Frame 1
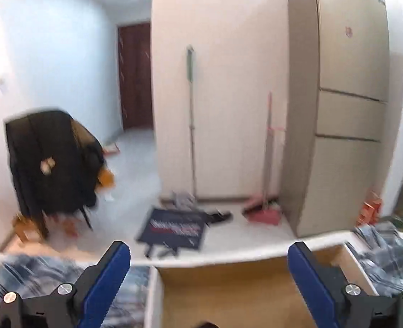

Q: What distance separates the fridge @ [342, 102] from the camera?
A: 0.98 m
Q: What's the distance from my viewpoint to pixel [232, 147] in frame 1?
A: 1.57 m
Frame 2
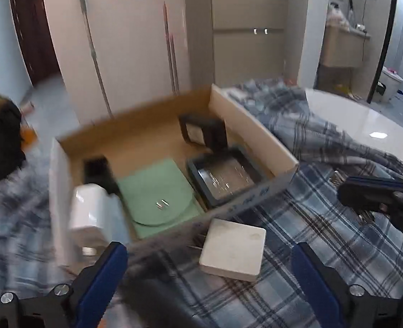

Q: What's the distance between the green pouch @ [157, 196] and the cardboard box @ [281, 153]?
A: 0.14 m
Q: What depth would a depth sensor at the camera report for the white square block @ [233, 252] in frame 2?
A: 0.17 m
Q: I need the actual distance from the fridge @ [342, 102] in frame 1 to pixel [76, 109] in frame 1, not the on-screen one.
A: 2.80 m
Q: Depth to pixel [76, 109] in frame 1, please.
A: 2.44 m
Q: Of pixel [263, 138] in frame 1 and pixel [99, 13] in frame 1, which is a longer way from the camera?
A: pixel [99, 13] in frame 1
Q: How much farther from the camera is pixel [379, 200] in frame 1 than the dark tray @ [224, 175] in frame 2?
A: 0.99 m
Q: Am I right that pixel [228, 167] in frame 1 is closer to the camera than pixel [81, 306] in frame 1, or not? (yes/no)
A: no
